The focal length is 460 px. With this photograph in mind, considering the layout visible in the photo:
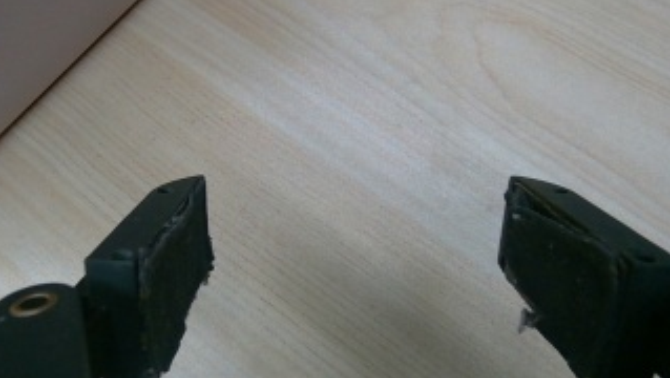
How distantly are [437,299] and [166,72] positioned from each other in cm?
11.3

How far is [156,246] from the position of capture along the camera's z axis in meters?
0.070

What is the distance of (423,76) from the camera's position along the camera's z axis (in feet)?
0.492

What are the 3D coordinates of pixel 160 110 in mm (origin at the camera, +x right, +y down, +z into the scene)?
(-57, -26, 147)

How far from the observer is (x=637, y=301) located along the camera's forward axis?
0.068 meters

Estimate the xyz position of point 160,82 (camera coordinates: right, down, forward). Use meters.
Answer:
(-0.059, -0.036, 0.149)

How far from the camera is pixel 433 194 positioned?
0.139 metres

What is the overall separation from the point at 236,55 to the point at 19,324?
113 millimetres

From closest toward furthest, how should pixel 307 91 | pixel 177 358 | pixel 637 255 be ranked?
pixel 637 255, pixel 177 358, pixel 307 91

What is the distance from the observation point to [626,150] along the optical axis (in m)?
0.143

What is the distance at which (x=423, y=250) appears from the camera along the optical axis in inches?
5.30

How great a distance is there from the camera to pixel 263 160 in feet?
0.466

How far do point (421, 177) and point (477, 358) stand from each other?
53 mm

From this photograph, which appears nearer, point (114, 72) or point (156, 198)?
point (156, 198)

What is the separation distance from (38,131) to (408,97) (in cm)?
12.2

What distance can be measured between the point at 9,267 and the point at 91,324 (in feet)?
0.297

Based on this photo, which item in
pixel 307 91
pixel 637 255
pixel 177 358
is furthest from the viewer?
pixel 307 91

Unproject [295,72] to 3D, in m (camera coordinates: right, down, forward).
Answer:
(-0.013, -0.039, 0.151)

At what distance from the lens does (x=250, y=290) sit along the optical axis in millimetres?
131

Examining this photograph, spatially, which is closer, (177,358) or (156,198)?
(156,198)

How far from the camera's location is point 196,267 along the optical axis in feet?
0.296

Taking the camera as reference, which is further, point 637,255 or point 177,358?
point 177,358

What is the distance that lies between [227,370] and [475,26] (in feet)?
0.440
